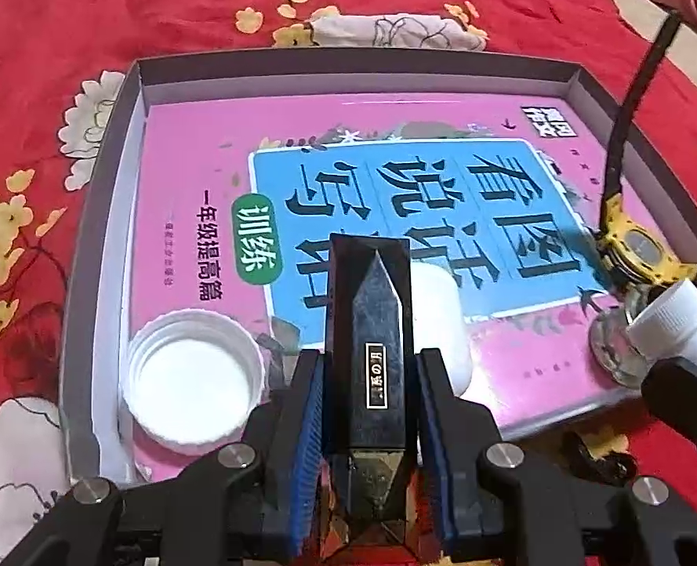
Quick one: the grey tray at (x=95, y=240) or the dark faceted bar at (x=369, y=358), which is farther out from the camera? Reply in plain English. The grey tray, I'd say.
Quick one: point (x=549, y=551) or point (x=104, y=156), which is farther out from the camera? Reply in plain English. Point (x=104, y=156), I'd say.
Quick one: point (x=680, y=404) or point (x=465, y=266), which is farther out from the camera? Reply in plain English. Point (x=465, y=266), I'd say.
